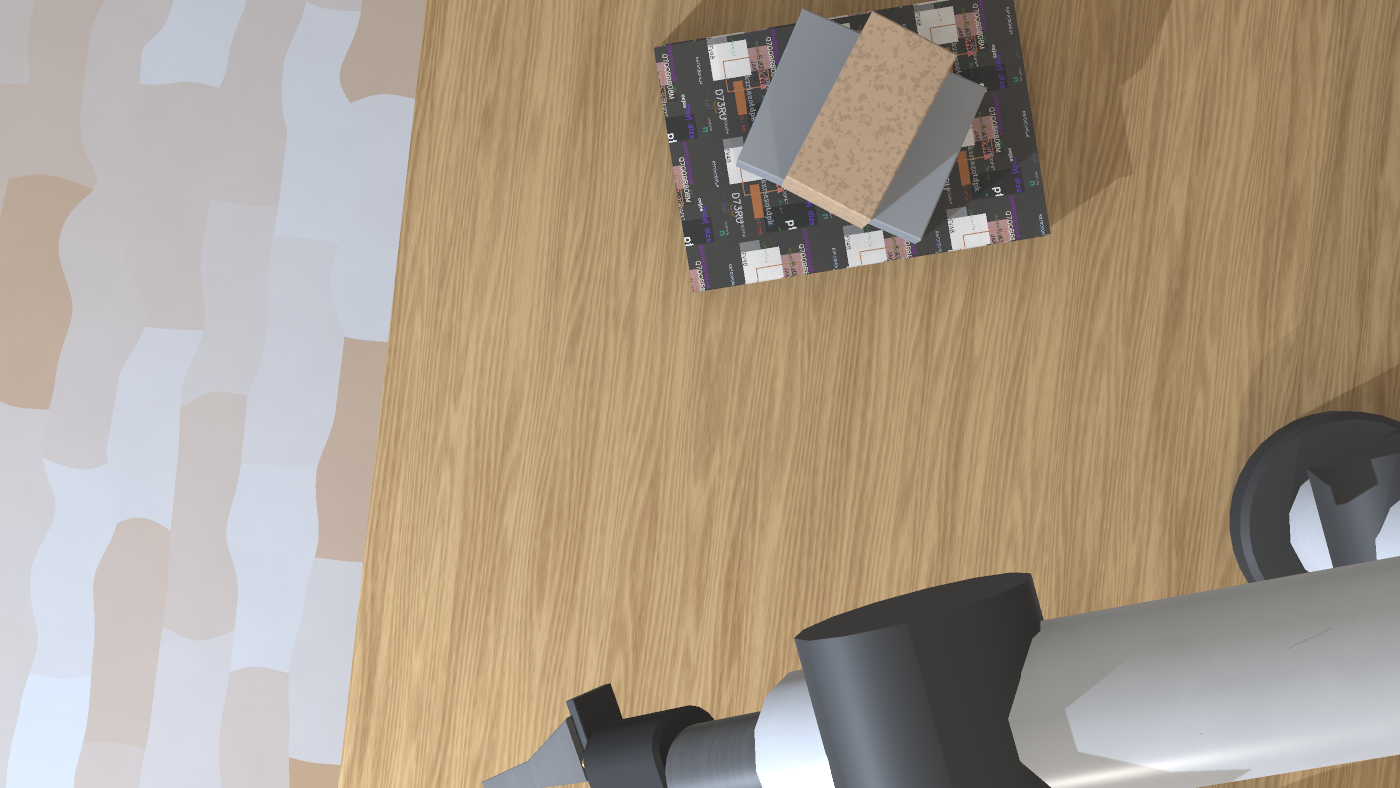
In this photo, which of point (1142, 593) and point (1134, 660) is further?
point (1142, 593)

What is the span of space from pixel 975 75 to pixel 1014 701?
521 mm

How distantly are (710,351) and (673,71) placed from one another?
15.2 cm

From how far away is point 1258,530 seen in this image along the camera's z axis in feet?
4.35

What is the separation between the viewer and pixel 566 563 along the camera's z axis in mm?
1361

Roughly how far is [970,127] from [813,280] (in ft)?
0.39

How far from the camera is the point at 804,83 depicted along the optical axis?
51.01 inches

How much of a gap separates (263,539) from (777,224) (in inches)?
33.68

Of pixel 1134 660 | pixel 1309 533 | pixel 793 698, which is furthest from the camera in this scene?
pixel 1309 533

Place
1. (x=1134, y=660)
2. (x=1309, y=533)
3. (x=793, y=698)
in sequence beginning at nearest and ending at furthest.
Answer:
(x=1134, y=660), (x=793, y=698), (x=1309, y=533)

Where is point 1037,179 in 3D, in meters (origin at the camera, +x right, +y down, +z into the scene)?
(0.179, -0.114, 1.335)

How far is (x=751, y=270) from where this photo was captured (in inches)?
52.57

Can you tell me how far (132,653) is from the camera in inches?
81.22

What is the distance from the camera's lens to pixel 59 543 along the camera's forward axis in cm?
206.2

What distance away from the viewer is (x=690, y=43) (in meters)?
1.33

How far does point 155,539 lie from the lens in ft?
6.76

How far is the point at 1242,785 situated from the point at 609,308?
430 mm

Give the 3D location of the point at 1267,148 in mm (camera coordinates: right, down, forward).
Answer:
(307, -133, 1358)

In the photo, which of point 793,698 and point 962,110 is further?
point 962,110

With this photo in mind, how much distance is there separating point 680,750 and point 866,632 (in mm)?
158

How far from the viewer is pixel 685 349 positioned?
1359 mm

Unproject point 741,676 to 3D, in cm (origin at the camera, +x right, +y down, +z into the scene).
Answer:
(2.3, 15.3, 136.2)

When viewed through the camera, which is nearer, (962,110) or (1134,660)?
(1134,660)
